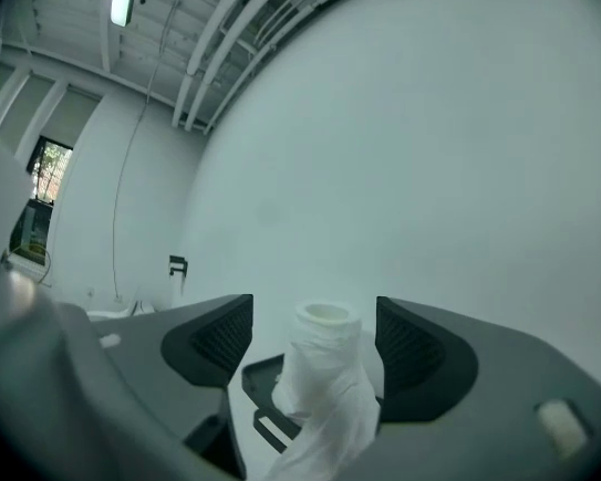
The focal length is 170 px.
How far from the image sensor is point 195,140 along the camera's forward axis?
1824 mm

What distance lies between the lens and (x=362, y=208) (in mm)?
183

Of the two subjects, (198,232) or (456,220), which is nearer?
(456,220)

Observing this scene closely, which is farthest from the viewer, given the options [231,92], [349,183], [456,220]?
[231,92]

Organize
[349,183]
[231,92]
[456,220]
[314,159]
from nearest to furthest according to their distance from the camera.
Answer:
[456,220] → [349,183] → [314,159] → [231,92]

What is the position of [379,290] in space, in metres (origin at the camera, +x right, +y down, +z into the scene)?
(0.077, 0.051, 0.155)

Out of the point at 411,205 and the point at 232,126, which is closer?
the point at 411,205

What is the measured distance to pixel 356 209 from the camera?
0.188m

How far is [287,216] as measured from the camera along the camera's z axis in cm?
28.4

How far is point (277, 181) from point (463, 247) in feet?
1.048

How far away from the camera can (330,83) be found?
0.268m

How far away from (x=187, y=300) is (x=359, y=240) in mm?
998

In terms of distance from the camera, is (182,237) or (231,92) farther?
(182,237)

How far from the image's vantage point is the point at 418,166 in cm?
13.9

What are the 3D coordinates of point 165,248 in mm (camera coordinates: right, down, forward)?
(-1559, 125, 1680)

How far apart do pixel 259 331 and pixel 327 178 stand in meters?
0.286

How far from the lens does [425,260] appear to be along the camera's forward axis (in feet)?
0.418

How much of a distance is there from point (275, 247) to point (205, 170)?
1307 millimetres

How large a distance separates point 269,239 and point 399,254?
0.225 m

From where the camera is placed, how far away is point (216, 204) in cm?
66.7

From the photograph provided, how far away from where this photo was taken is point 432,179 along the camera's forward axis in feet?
0.420

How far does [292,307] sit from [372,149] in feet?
0.797

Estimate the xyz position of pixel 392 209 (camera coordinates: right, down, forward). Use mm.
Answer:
(95, -31, 157)
